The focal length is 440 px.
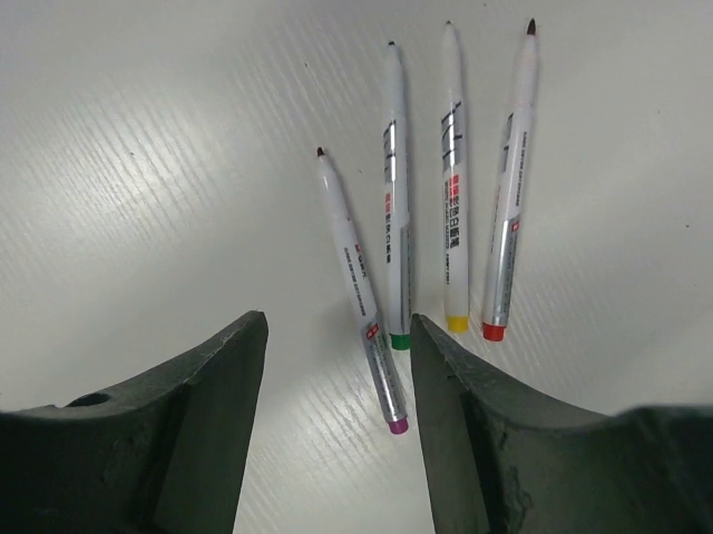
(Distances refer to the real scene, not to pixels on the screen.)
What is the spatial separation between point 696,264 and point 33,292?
299 millimetres

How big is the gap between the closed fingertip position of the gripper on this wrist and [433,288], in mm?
57

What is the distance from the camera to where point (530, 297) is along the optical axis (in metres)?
0.20

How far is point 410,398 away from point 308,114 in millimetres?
135

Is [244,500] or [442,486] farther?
[244,500]

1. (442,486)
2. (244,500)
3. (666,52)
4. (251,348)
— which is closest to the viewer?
(442,486)

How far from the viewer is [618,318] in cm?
19.6

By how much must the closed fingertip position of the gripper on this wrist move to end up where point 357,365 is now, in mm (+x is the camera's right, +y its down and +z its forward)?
(0, 25, 51)

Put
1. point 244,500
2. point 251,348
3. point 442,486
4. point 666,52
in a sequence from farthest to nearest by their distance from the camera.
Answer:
point 244,500 > point 666,52 > point 251,348 > point 442,486

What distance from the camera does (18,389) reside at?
0.20m

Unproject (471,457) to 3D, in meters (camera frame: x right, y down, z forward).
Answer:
(0.019, 0.030, 0.070)

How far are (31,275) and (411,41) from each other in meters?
0.20

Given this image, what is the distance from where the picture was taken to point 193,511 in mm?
85

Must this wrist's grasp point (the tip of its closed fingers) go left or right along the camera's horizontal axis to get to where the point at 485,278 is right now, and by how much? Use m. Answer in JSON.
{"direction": "right", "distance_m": 0.056}

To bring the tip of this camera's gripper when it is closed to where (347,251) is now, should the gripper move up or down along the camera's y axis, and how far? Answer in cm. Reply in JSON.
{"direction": "up", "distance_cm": 2.7}

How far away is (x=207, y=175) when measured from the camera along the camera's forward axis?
0.617 feet

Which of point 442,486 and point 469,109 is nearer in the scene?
point 442,486

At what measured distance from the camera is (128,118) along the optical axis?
18.5 centimetres

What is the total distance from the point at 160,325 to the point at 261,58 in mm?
125

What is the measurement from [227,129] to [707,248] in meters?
0.22

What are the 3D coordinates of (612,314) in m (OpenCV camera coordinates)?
(0.116, 0.020, 0.196)

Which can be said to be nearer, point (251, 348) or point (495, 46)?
point (251, 348)

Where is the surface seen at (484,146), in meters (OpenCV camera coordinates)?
(0.055, -0.053, 0.185)

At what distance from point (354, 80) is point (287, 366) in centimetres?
12.9

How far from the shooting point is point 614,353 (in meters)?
0.20

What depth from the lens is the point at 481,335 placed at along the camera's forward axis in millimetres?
197

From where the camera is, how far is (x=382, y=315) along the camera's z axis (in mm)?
197
